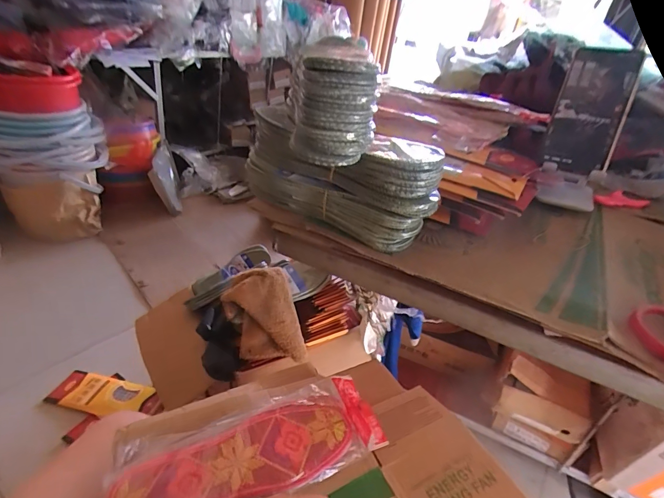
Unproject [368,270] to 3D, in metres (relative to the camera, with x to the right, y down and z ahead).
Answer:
(0.036, 0.021, 0.364)

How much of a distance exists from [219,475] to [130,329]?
0.92 metres

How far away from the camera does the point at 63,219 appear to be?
1423mm

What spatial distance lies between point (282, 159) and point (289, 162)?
0.035 feet

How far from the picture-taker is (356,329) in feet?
3.05

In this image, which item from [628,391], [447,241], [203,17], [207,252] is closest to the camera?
[628,391]

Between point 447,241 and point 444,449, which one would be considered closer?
point 447,241

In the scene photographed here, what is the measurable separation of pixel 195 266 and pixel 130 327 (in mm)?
463

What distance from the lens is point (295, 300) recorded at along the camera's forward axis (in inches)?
32.03

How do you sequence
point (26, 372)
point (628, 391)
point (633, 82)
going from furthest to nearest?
point (26, 372), point (633, 82), point (628, 391)

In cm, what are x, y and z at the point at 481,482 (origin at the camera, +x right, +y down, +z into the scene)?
(18.2, 28.5, 45.0)

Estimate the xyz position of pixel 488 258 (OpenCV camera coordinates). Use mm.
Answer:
(154, 9, 362)

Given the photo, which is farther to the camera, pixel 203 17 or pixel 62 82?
pixel 203 17

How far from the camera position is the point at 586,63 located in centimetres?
44.8

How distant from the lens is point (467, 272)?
0.34m

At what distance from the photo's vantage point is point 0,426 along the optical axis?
0.87 meters

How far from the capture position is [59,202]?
1363 mm

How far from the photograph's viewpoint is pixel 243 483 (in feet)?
1.27

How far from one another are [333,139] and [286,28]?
199.7 centimetres

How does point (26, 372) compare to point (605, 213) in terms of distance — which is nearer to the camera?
point (605, 213)

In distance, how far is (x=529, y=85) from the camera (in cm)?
62.1

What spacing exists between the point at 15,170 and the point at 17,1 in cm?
58.4

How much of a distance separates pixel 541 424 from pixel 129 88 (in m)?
1.96
